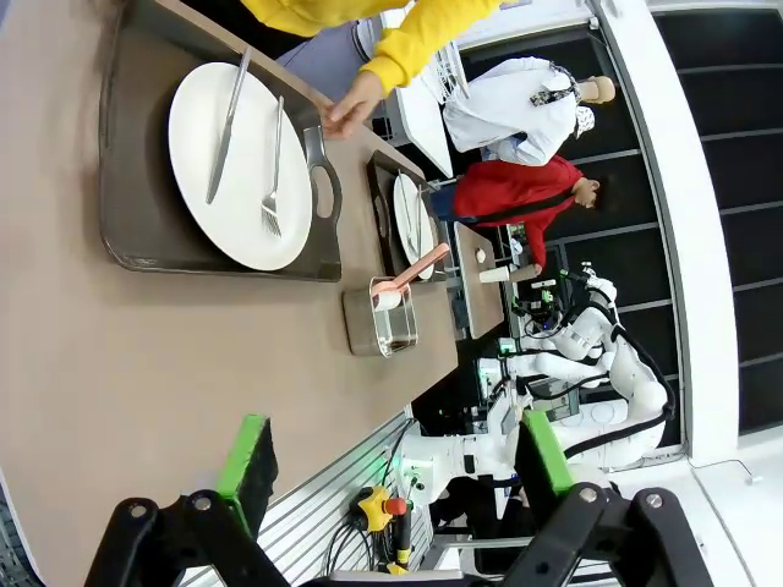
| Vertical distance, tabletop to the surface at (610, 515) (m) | 0.33 |
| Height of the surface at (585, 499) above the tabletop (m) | 0.32 |
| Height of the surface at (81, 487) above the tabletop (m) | 0.00 |
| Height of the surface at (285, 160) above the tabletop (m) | 0.02 |
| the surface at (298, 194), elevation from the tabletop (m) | 0.02 |
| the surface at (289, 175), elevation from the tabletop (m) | 0.02 |
